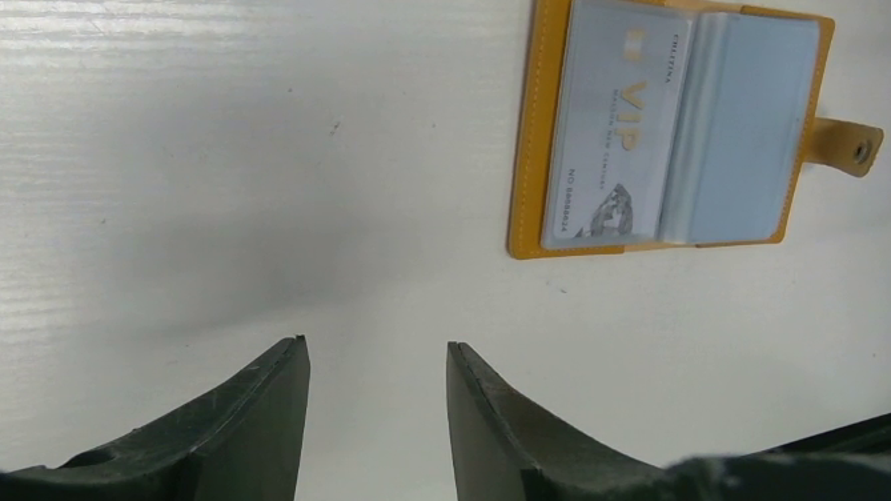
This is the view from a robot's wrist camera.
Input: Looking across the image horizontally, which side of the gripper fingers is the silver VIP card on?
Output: right
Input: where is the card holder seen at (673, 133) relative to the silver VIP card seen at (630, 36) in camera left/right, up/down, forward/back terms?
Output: right by 0.026 metres, down by 0.031 metres, forward by 0.022 metres
